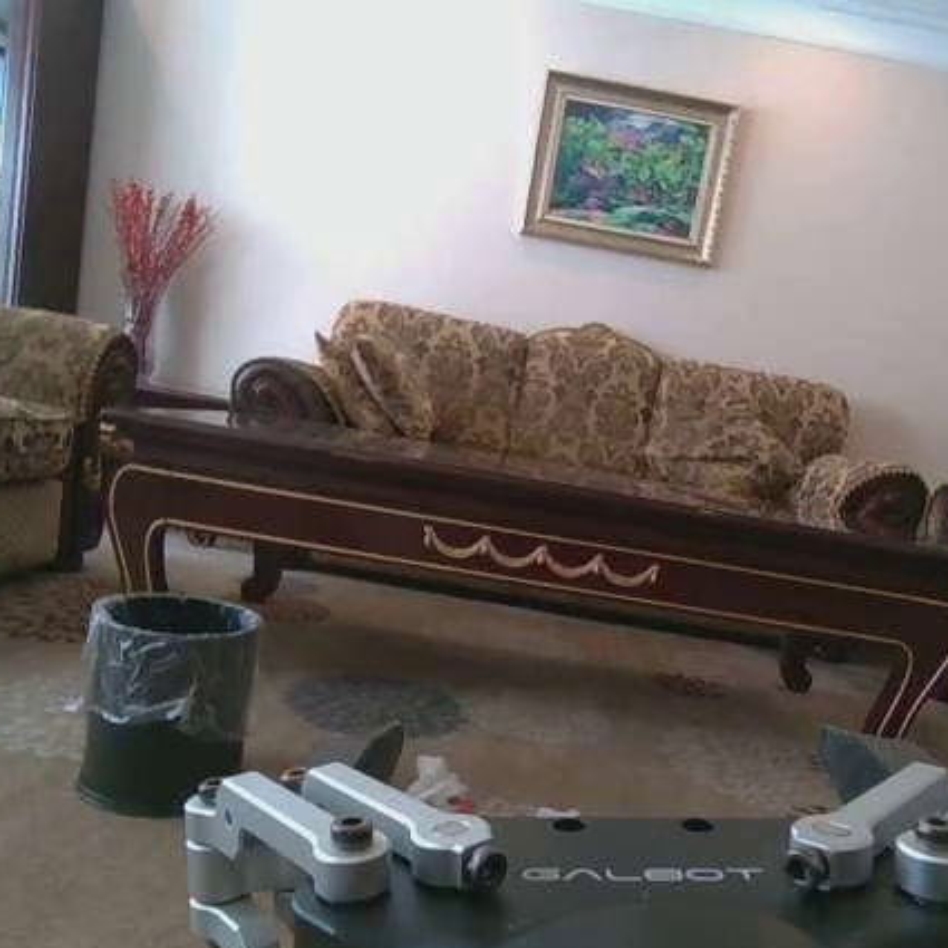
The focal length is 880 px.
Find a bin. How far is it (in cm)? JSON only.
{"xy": [170, 659], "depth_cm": 116.0}
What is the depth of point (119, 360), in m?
2.37
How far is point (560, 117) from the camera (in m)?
3.54
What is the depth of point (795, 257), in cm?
361.5
